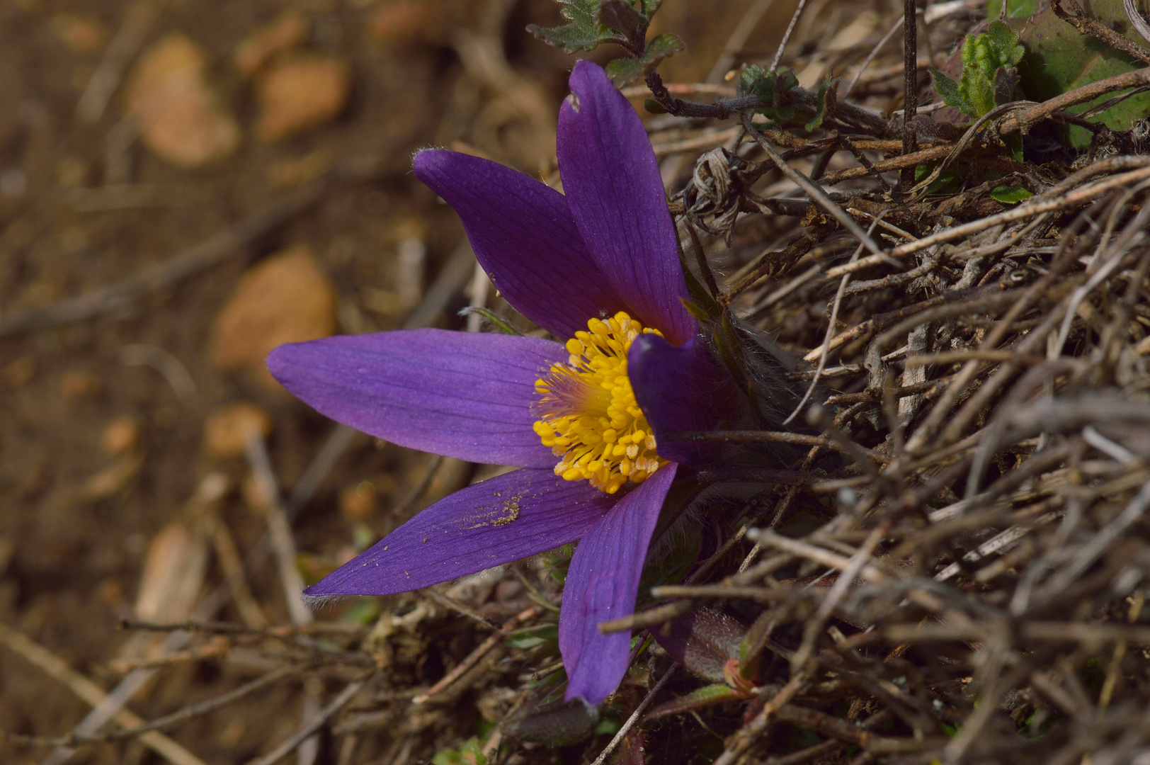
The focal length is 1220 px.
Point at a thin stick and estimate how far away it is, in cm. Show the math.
Pixel: (831, 328)
Endpoints: (788, 422), (884, 211)
Size in pixels = √((884 - 788)² + (422 - 211)²) = 232 px
Real size ≈ 2.1 cm
Depth = focal length · real size / size in pixels = 1220 · 2.1 / 232 = 11.0 cm
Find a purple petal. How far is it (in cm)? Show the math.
Pixel: (471, 534)
Endpoints: (304, 591), (615, 497)
Size in pixels = √((615 - 304)² + (591 - 497)²) = 325 px
Real size ≈ 3.1 cm
Depth = focal length · real size / size in pixels = 1220 · 3.1 / 325 = 11.6 cm
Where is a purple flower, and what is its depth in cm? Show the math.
Pixel: (539, 383)
Endpoints: (567, 696), (595, 66)
Size in pixels = √((595 - 567)² + (696 - 66)²) = 631 px
Real size ≈ 6.1 cm
Depth = focal length · real size / size in pixels = 1220 · 6.1 / 631 = 11.8 cm
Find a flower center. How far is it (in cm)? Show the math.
Pixel: (597, 409)
Endpoints: (593, 320), (604, 490)
Size in pixels = √((604 - 593)² + (490 - 320)²) = 170 px
Real size ≈ 1.7 cm
Depth = focal length · real size / size in pixels = 1220 · 1.7 / 170 = 12.2 cm
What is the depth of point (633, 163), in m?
0.109
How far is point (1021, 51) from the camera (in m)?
0.116
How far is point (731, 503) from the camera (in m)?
0.117
